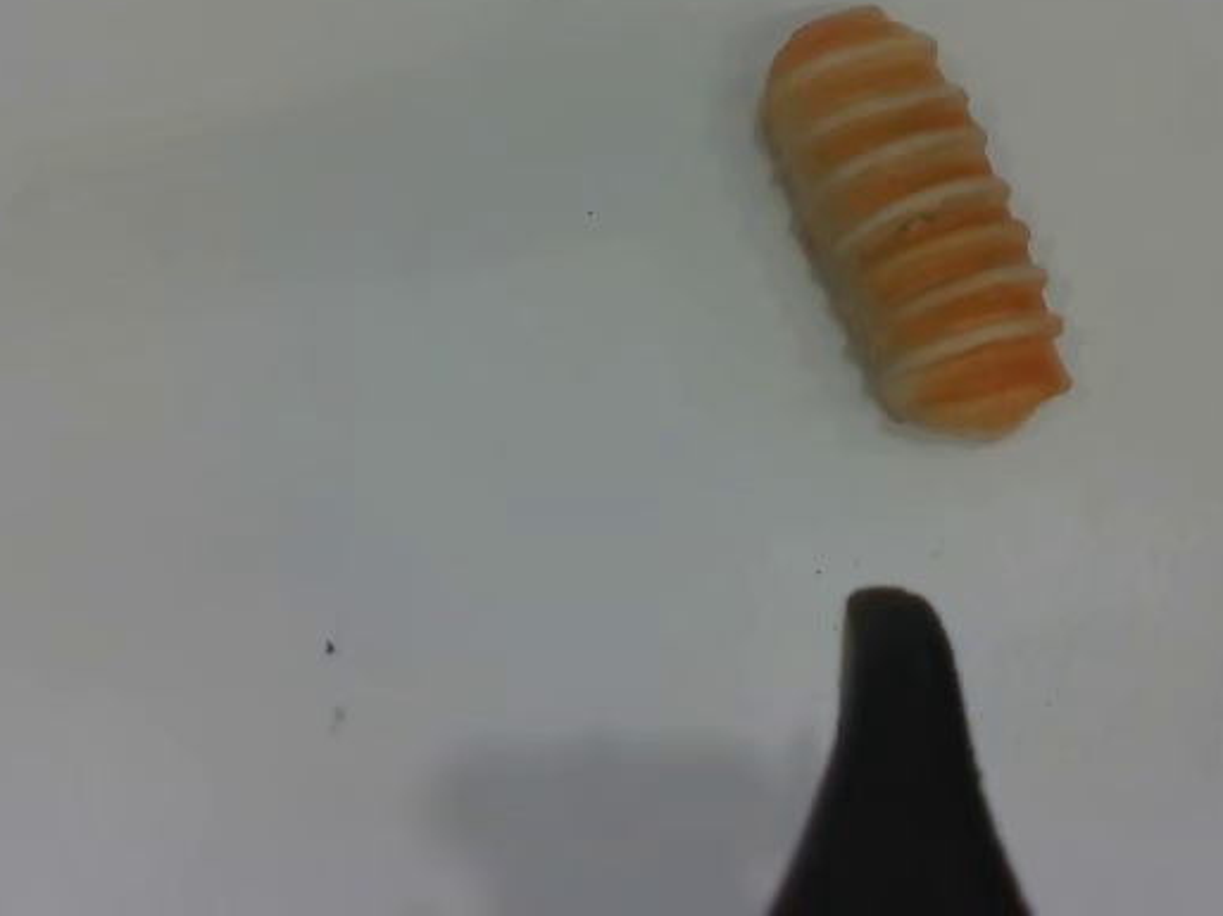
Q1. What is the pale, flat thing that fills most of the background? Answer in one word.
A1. Surface

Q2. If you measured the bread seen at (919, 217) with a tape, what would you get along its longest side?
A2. I'd guess 0.147 meters.

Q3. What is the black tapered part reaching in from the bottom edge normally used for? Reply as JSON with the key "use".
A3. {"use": "gripping objects"}

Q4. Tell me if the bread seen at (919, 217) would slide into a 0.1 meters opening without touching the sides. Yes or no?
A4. Yes.

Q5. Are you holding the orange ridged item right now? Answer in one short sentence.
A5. No, it is lying away from the black finger.

